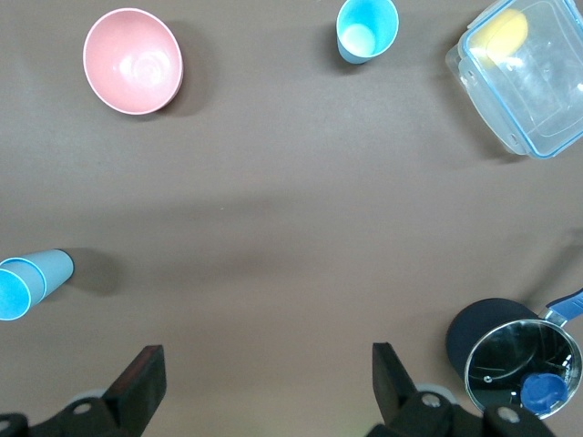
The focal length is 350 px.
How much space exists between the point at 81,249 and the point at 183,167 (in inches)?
8.97

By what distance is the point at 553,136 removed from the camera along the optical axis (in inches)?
18.51

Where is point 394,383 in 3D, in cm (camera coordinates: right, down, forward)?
(3.4, 5.4, 11.6)

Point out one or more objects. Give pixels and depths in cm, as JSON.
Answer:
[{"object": "black pot", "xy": [515, 355], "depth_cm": 57.6}]

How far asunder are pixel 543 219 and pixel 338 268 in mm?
334

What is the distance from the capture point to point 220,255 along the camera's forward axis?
1.903 ft

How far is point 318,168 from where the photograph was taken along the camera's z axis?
0.547 metres

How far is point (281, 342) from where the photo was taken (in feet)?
2.002

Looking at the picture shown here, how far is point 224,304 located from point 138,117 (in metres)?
0.330

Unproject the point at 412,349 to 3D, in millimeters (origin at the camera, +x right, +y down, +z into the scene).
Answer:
(205, 224, 607)

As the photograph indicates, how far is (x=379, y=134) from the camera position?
1.751ft

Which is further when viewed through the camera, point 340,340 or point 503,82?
point 340,340

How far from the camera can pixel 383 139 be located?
0.535 metres

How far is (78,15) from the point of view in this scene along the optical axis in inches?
20.08

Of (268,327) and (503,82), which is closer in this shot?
(503,82)

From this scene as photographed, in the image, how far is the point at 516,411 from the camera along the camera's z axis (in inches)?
3.71

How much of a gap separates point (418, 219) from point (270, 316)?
0.293m
